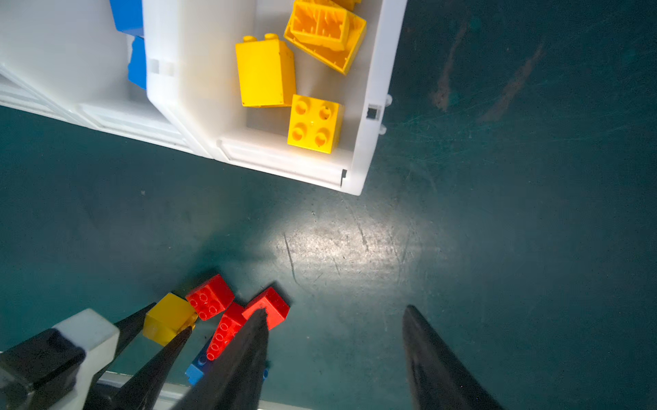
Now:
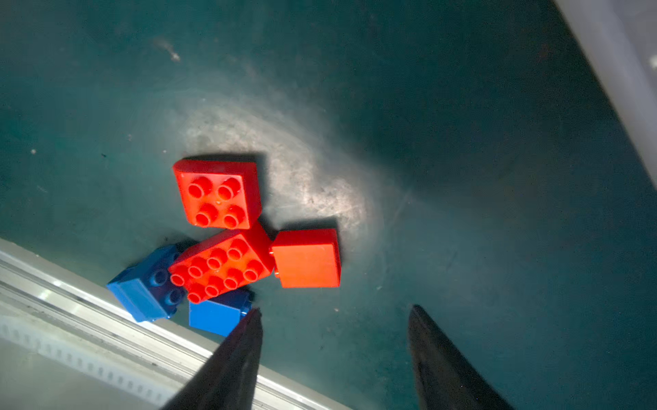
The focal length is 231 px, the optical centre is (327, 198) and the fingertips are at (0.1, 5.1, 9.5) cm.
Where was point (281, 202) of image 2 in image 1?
[241, 286]
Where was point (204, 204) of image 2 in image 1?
[201, 307]
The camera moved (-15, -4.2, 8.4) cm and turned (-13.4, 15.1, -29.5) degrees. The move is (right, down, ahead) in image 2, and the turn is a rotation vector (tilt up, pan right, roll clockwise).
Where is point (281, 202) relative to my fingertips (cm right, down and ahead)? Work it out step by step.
Match in image 1: (241, 286)
Lens distortion: small
Corrected for the turn = (241, 286) rotated by (13.4, -15.1, 29.5) degrees = (145, 164)
Disparity in x = 145 - 281 = -136 px
Pixels from centre = 145 - 327 = -182 px
Depth = (focal length · move right - pixels from centre · move ahead) / disparity = (231 · (-15) - (-182) · 8.4) / (-136) = (-3465 - (-1528.8)) / (-136) = -1936.2 / (-136) = 14.2 cm
Right of the camera = (x - centre x) · depth / focal length = (281 - 327) · 14.2 / 231 = -2.8 cm
Down from the camera = (y - centre y) · depth / focal length = (202 - 198) · 14.2 / 231 = 0.2 cm
From the fingertips = (right, down, depth) - fingertips = (-2.8, 0.2, 14.2) - (0.1, 5.1, 9.5) = (-2.9, -4.9, 4.7) cm
Would closing now pinch that exact spot? no
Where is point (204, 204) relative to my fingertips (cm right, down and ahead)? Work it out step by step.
Match in image 1: (201, 307)
Lens distortion: small
Corrected for the turn = (201, 307) rotated by (13.4, -15.1, 29.5) degrees = (85, 162)
Disparity in x = 85 - 204 = -119 px
Pixels from centre = 85 - 327 = -242 px
Depth = (focal length · move right - pixels from centre · move ahead) / disparity = (231 · (-15) - (-242) · 8.4) / (-119) = (-3465 - (-2032.8)) / (-119) = -1432.2 / (-119) = 12.0 cm
Right of the camera = (x - centre x) · depth / focal length = (204 - 327) · 12.0 / 231 = -6.4 cm
Down from the camera = (y - centre y) · depth / focal length = (204 - 198) · 12.0 / 231 = 0.3 cm
From the fingertips = (right, down, depth) - fingertips = (-6.4, 0.3, 12.0) - (0.1, 5.1, 9.5) = (-6.5, -4.8, 2.5) cm
Would closing now pinch that exact spot? no
